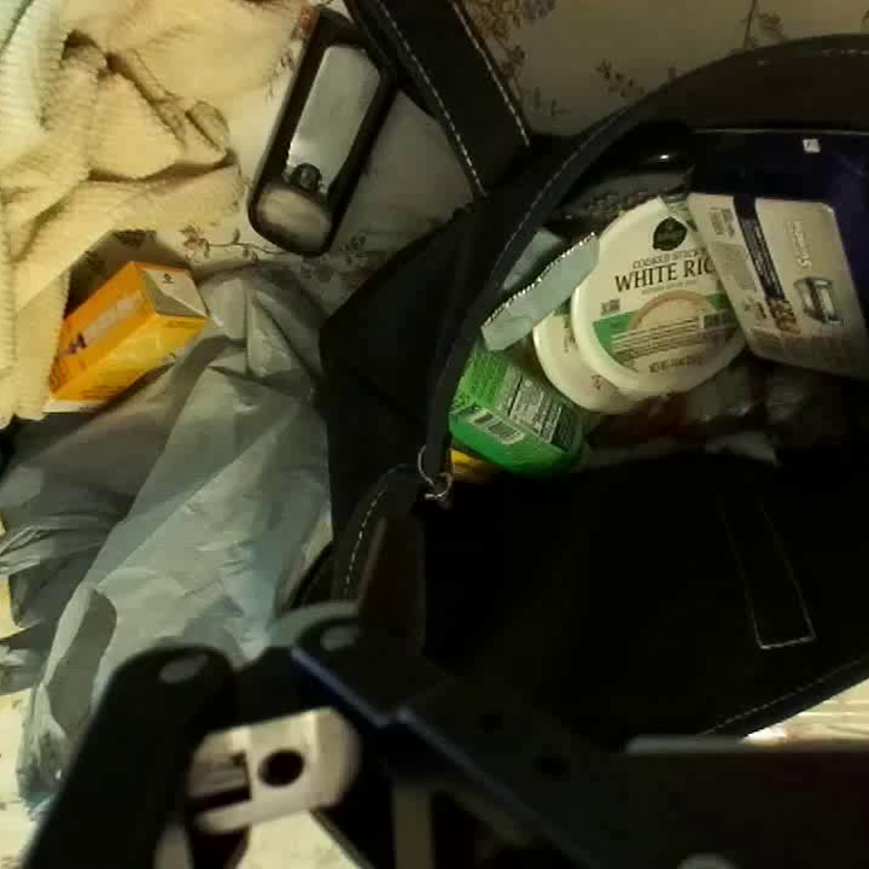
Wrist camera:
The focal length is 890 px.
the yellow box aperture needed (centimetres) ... 5.9
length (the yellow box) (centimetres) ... 12.8
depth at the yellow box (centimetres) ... 56.5
